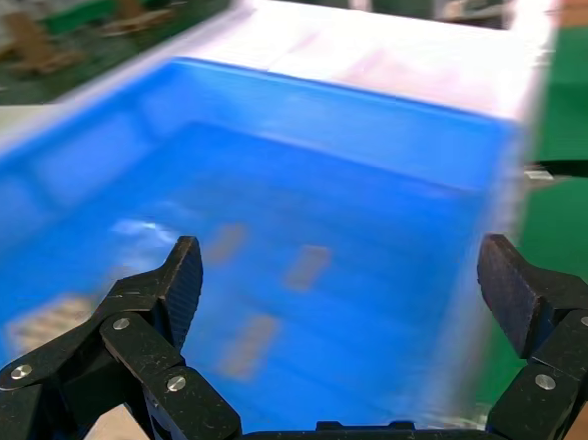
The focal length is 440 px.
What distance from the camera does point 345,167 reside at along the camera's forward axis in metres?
0.434

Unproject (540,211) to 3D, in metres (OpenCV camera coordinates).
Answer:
(0.425, -0.015, 0.733)

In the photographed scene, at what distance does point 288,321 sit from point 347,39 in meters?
0.521

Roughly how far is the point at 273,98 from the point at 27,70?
12.658 ft

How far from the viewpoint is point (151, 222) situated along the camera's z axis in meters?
0.402

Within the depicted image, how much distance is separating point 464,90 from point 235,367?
461 millimetres

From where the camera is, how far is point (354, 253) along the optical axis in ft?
1.156

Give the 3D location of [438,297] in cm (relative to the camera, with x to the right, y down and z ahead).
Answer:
(10.4, 5.6, 31.0)

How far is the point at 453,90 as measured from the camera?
0.565 meters

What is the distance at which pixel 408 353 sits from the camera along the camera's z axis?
0.281m

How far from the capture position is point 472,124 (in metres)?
0.363

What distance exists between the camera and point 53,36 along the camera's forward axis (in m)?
3.637

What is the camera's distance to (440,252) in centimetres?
34.1

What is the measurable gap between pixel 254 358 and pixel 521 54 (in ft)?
1.854

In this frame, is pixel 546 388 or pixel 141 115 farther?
pixel 141 115

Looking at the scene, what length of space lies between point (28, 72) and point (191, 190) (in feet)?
12.499

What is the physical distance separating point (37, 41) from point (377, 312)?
4.113 meters

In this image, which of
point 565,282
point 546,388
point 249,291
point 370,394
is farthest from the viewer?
point 249,291

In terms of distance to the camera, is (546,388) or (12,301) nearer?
(546,388)

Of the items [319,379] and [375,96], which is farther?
[375,96]

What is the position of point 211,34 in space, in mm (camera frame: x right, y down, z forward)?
(-135, -308, 724)

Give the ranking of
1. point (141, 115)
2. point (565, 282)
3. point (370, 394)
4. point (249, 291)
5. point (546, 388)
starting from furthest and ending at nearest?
point (141, 115) > point (249, 291) > point (370, 394) > point (565, 282) > point (546, 388)

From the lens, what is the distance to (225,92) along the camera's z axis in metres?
0.471
